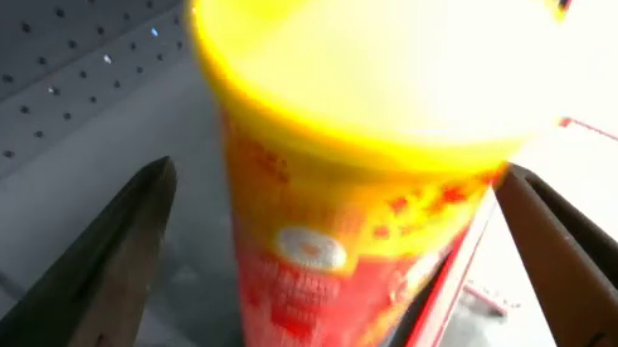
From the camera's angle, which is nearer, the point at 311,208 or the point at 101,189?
the point at 311,208

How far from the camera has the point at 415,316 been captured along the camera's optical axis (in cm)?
25.7

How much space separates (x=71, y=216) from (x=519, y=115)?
0.990ft

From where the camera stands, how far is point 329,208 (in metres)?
0.080

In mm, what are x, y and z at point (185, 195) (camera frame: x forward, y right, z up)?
(301, -90, -17)

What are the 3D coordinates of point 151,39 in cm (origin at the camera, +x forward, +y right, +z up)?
(36.7, -13.8, 11.8)

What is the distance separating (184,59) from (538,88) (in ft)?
1.257

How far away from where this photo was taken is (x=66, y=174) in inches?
12.08

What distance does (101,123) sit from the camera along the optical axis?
0.341 metres

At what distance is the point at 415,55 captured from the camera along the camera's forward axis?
0.249 feet

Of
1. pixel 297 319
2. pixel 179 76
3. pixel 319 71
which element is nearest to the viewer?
pixel 319 71

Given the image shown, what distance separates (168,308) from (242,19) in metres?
0.222

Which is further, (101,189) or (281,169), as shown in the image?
(101,189)

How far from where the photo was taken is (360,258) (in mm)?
93

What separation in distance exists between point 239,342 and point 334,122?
21.5 centimetres

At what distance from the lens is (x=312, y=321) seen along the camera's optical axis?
0.121m

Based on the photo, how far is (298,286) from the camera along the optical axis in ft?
0.352

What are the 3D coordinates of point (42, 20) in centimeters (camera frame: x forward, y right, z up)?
(28.1, -18.0, 10.3)

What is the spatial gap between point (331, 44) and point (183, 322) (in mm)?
223

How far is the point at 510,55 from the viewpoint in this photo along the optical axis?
7.8 centimetres

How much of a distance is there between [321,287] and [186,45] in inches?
14.12

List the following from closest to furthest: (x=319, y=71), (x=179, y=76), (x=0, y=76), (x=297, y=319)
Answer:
(x=319, y=71), (x=297, y=319), (x=0, y=76), (x=179, y=76)
